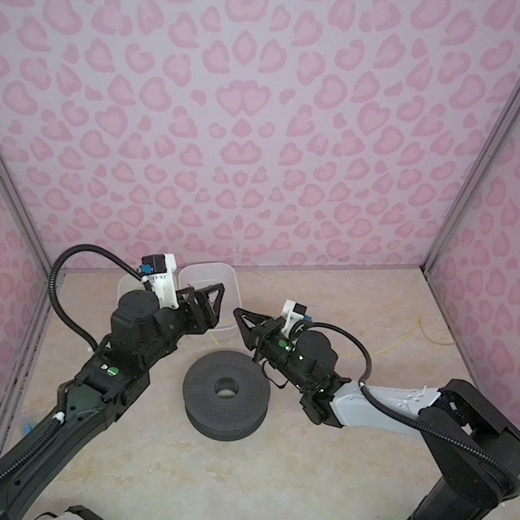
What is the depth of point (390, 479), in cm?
84.3
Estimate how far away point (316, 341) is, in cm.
66.6
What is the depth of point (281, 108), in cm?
90.4
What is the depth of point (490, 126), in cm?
92.7
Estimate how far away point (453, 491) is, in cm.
50.4
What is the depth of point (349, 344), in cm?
83.5
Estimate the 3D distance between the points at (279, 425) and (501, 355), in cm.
57.7
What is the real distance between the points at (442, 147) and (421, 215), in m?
0.210
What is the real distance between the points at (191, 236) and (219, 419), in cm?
55.9
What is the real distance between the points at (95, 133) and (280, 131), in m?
0.440
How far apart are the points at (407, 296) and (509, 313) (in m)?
0.274
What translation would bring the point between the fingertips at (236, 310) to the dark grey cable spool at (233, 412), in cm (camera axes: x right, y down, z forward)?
-0.5, 22.3, 4.5
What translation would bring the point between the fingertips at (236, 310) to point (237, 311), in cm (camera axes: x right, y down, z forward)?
0.2, 0.2, -0.6
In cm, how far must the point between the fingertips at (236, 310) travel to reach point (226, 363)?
18.0
